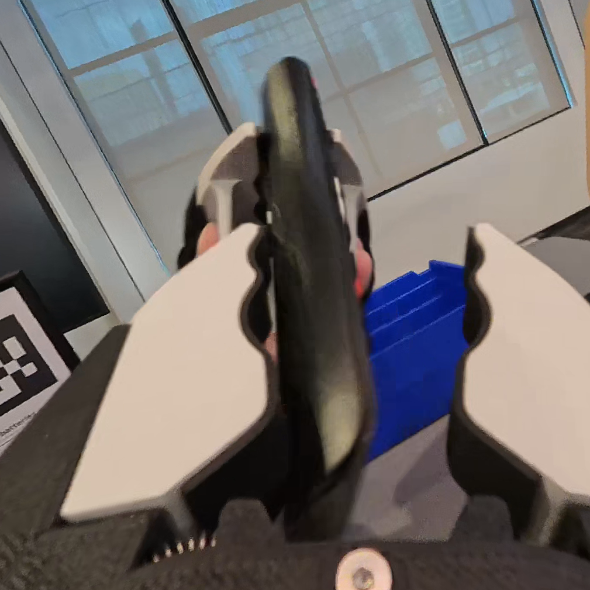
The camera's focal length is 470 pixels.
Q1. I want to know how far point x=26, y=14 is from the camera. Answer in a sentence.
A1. Its depth is about 8.9ft.

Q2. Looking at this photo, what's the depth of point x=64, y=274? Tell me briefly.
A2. Approximately 4.9ft.

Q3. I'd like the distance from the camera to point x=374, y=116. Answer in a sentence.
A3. The depth is 9.7ft.

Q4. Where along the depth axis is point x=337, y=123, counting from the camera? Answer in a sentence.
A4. It's about 9.7ft away.

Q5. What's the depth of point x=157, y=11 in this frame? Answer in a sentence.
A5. It's roughly 9.2ft from the lens.

